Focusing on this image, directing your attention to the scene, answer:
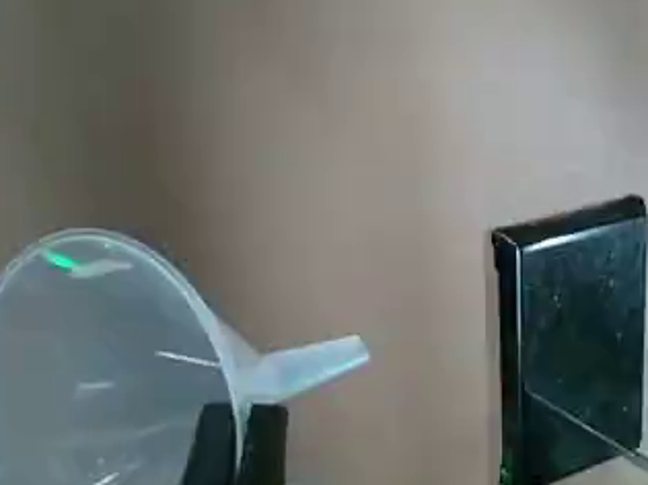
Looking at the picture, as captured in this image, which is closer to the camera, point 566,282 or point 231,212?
point 231,212

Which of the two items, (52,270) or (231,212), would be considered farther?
(231,212)

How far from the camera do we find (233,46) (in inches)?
17.26

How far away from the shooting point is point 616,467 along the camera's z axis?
2.188 ft

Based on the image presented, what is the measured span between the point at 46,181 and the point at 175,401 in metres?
0.220

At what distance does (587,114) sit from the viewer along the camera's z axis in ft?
1.851

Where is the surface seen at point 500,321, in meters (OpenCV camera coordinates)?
(0.124, 0.055, 0.573)

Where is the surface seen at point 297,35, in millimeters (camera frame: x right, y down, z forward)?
(-16, -120, 454)

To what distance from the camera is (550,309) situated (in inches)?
22.66

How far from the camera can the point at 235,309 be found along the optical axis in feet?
1.571

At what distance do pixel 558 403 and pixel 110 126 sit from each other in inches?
15.18

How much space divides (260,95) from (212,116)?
0.031m

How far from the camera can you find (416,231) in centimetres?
52.4

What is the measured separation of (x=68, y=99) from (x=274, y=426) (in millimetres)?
309

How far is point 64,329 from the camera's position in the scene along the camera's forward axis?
215mm

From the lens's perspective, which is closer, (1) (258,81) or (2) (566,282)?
(1) (258,81)

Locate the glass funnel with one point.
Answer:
[97, 372]

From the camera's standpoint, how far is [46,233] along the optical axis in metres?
0.417
